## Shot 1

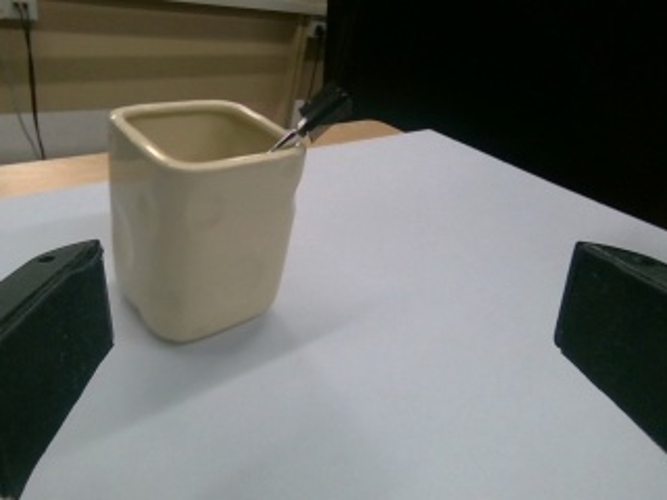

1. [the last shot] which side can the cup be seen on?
Left.
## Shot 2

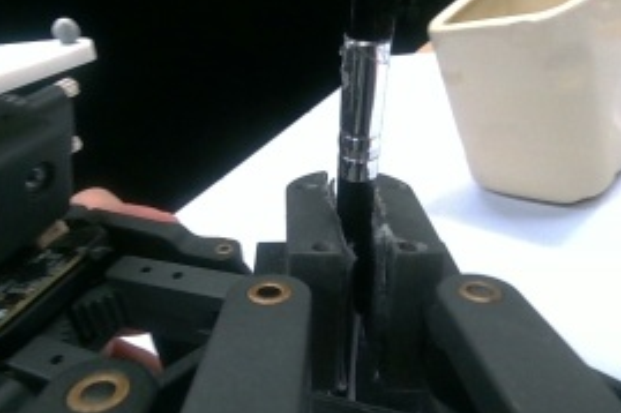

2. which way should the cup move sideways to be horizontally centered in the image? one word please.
Left.
